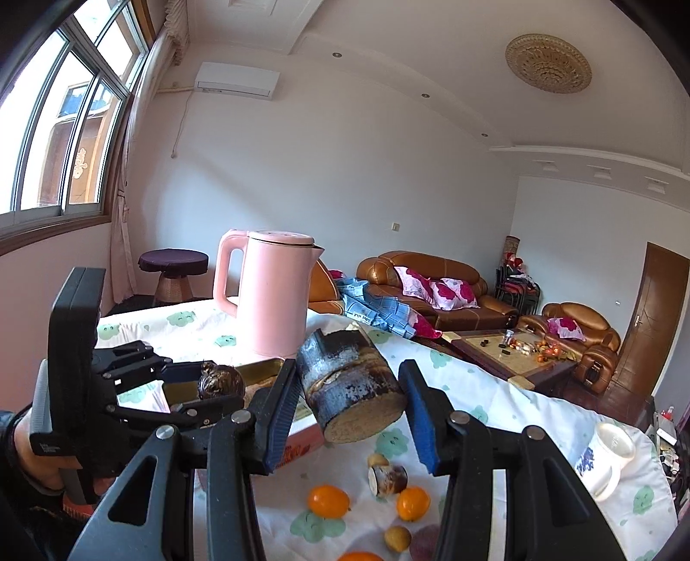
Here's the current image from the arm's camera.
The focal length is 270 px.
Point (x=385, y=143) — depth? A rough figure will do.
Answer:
Roughly 265 cm.
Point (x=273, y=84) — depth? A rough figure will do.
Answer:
Roughly 180 cm.
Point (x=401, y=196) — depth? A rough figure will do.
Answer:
Roughly 295 cm.
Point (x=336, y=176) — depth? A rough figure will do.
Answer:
Roughly 256 cm.
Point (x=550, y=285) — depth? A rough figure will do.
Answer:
Roughly 333 cm.
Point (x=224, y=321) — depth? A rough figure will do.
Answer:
Roughly 55 cm.
